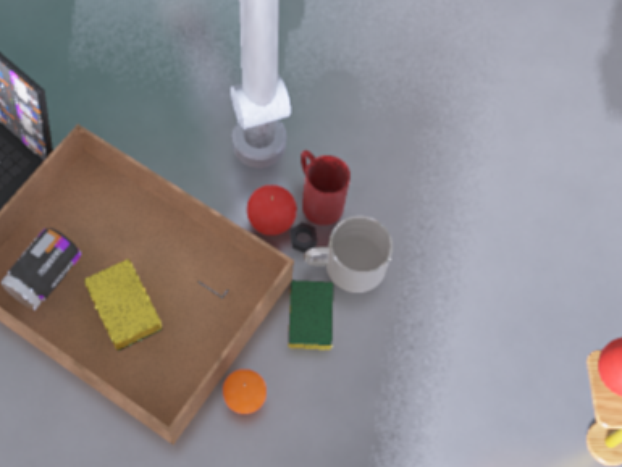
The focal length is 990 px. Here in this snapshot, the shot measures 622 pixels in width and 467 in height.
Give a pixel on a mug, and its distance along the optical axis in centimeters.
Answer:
[328, 181], 154.4 centimeters

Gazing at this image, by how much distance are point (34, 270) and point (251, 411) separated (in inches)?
14.50

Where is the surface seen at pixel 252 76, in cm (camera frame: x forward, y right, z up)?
(137.8, -8.1, 21.9)

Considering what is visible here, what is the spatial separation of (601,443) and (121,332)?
2.262ft

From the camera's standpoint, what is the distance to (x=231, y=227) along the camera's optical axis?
145.9 cm

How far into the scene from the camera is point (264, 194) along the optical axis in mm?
1482

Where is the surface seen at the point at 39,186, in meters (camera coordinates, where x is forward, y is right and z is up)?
(1.497, -0.416, 0.071)

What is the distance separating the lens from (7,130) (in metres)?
1.566

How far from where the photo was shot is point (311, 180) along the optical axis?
1.521 meters

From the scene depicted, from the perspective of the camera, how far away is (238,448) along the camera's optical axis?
139.7cm

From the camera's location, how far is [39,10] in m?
1.679

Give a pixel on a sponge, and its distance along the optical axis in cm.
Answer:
(123,304), 143.3 cm

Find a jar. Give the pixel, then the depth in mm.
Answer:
[41,267], 1413 mm

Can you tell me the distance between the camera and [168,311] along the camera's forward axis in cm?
146.9

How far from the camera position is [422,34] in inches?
66.97
